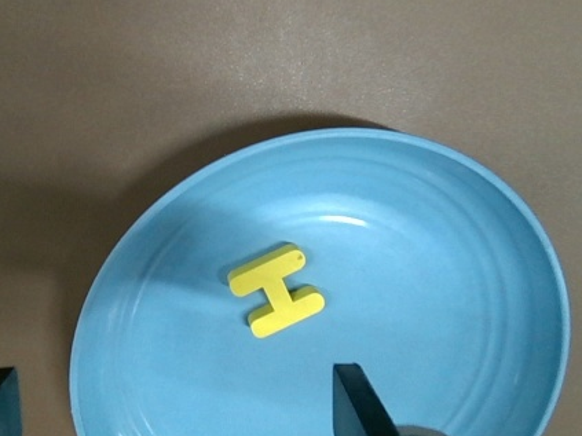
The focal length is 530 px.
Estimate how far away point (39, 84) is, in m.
0.191
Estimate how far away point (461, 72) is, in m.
0.206
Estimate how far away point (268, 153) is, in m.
0.183
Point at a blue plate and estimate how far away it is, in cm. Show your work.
Pixel: (429, 260)
Endpoints: (71, 361), (562, 274)
Span in the image = √((562 − 71)² + (361 − 274)²) = 499 px
Actual span ≈ 18.8 cm
Distance from the camera = focal length × actual span ÷ span in the image = 530 × 18.8 ÷ 499 = 20.0 cm
